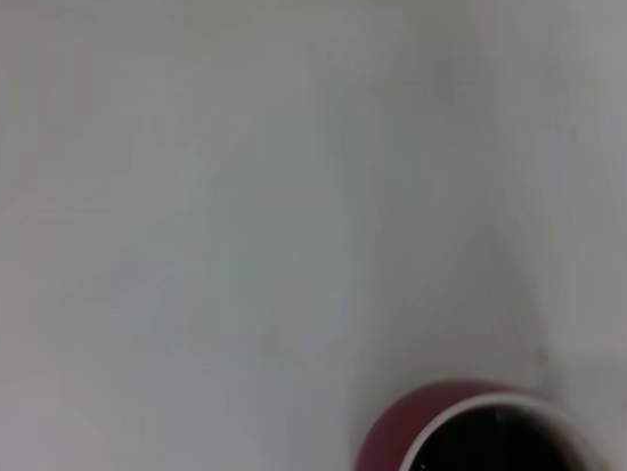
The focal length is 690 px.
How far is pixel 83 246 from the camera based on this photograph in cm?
32.0

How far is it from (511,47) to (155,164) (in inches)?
7.53

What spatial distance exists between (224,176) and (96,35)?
3.76 inches

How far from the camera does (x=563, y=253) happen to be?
13.11 inches

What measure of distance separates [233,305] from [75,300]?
6.9 centimetres

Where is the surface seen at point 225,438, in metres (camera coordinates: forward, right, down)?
(0.302, -0.038, 0.088)

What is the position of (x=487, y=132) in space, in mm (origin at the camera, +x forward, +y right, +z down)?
(347, 88, -52)

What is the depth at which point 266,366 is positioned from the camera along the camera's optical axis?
1.020ft

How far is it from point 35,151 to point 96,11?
0.254ft

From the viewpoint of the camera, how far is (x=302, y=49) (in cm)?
35.2

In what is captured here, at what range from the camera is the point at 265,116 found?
0.342 m

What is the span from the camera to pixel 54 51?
0.344 metres

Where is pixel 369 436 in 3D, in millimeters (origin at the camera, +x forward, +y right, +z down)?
(303, 25, 88)

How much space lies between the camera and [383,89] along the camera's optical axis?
349 millimetres

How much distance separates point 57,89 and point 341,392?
0.197 metres

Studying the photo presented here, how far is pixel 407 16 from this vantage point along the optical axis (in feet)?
1.184

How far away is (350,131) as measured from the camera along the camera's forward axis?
34.2 cm

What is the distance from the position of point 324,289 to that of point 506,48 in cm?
16.0
